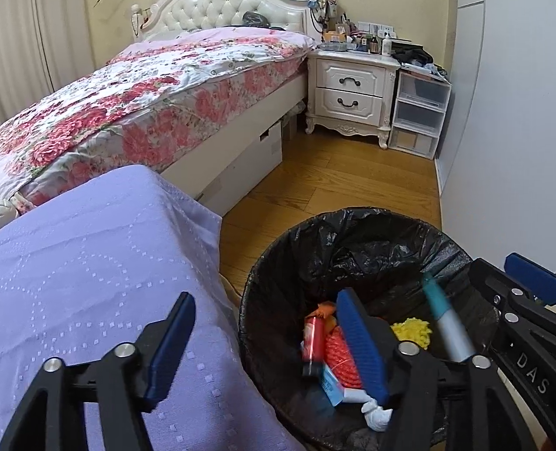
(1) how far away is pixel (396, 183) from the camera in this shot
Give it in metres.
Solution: It's 1.309 metres away.
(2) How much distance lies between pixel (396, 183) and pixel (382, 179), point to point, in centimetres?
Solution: Somewhere around 7.7 centimetres.
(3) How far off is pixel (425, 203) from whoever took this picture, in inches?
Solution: It's roughly 46.7 inches from the lens.
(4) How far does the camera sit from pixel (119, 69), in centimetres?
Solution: Its depth is about 118.9 centimetres.
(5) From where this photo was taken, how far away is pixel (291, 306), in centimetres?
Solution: Estimated at 30.4 centimetres.
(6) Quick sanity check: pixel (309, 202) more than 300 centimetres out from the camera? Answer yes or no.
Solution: No
